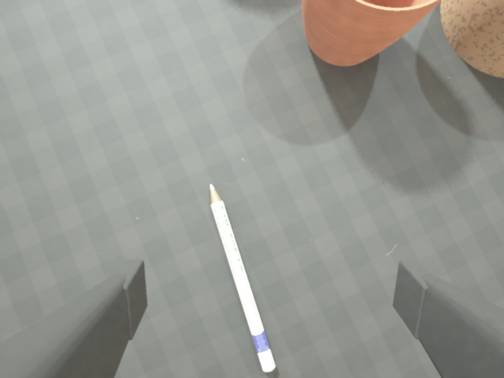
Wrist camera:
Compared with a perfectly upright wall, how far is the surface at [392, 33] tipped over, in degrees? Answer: 6 degrees
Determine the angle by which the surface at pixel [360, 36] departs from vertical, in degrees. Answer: 7 degrees
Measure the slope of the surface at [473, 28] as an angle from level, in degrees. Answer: 89 degrees
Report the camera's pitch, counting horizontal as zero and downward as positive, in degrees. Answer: 82 degrees
